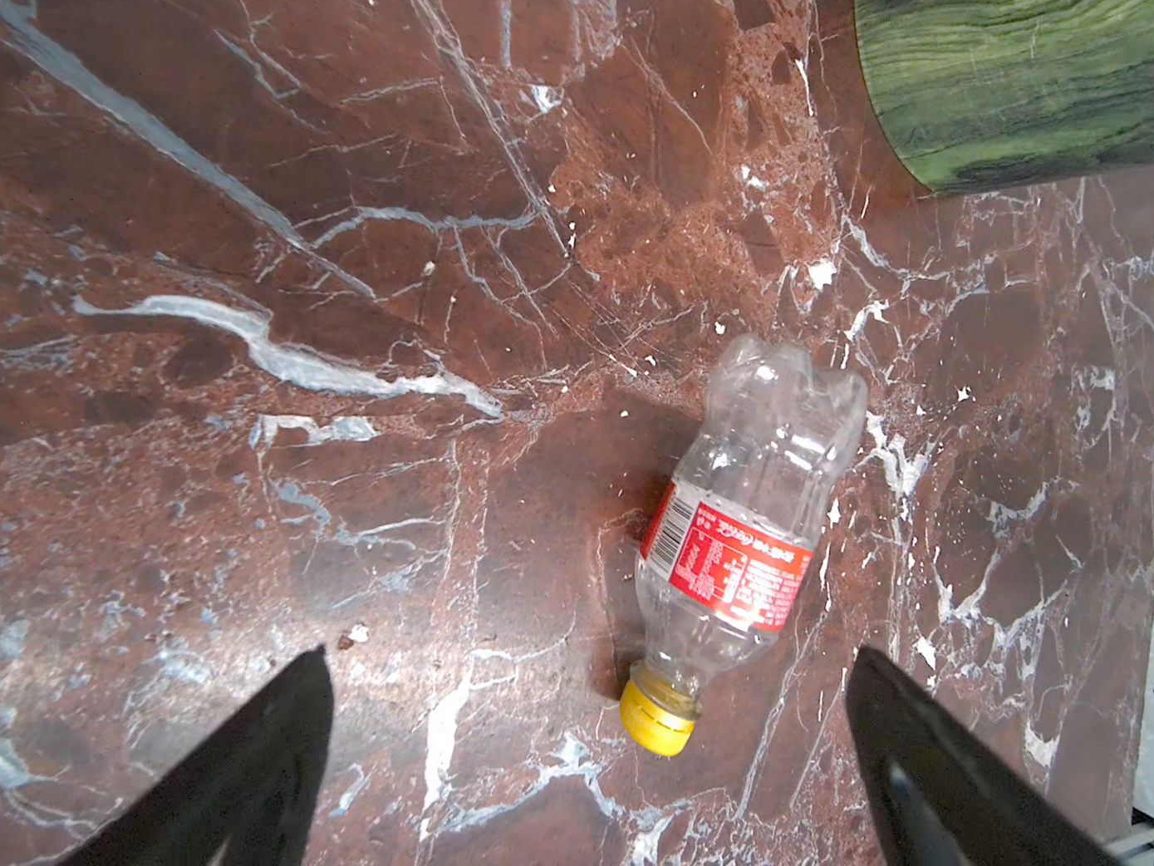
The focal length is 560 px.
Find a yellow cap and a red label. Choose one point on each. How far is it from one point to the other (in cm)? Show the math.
Yellow cap: pixel (660, 729), depth ≈ 21.9 cm
Red label: pixel (733, 566), depth ≈ 20.3 cm
Offset across the image ≈ 6.9 cm
Depth offset = 21.9 - 20.3 = 1.6 cm
Total distance = √(offset across the image² + depth offset²) = √(6.9² + 1.6²) = 7.1 cm
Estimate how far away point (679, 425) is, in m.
0.256
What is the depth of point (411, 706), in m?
0.199
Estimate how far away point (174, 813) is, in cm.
6.2
